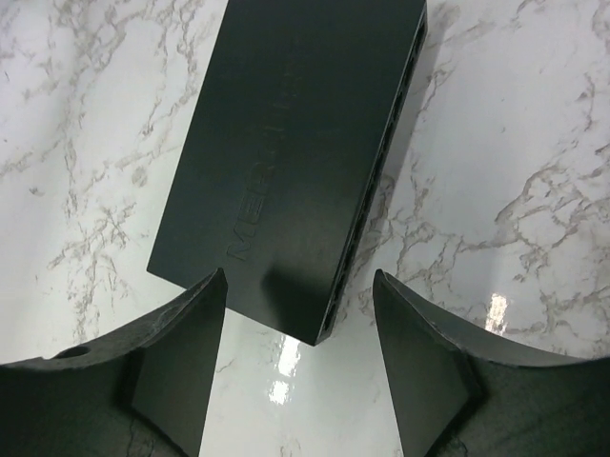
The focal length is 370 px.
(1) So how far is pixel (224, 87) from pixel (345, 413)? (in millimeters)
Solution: 173 mm
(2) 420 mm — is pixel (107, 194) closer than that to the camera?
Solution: yes
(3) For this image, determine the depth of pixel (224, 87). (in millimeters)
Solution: 188 mm
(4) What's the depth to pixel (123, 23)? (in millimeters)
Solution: 252 mm
